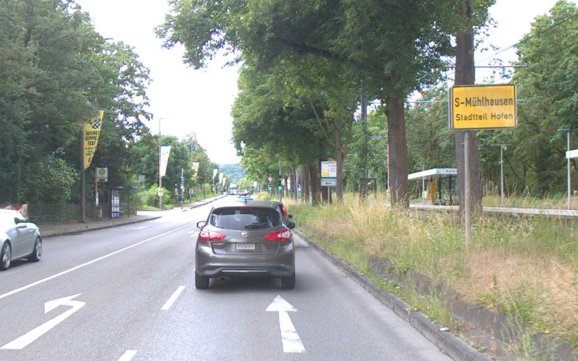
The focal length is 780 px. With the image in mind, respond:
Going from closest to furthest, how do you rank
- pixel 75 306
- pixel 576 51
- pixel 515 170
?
pixel 75 306 < pixel 576 51 < pixel 515 170

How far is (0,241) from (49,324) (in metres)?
8.30

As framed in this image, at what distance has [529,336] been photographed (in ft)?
19.3

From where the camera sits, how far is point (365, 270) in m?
15.1

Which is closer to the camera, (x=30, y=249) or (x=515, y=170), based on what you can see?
(x=30, y=249)

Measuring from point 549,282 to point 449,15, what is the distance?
8172mm

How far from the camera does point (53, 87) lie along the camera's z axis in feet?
123

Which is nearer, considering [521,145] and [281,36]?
[281,36]

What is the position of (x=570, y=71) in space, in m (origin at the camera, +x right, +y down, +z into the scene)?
(15.04, -5.56, 42.31)

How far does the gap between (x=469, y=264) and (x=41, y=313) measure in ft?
18.9

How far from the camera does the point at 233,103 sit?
50.4m

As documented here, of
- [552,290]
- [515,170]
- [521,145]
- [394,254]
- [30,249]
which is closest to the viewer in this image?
[552,290]

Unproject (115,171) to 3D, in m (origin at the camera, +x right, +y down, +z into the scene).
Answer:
(-13.73, -0.68, 61.40)

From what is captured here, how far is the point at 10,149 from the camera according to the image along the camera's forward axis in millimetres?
34971

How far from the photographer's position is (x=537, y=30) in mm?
44083

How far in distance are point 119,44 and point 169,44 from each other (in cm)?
3994

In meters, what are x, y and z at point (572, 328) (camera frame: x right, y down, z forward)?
(2.24, 1.12, 6.22)

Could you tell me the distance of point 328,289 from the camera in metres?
13.7

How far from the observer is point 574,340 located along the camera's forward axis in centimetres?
608

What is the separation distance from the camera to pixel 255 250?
12.9 m

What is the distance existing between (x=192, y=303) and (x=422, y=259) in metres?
3.62

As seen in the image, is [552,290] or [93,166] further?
[93,166]

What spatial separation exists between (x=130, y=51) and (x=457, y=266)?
53176 mm
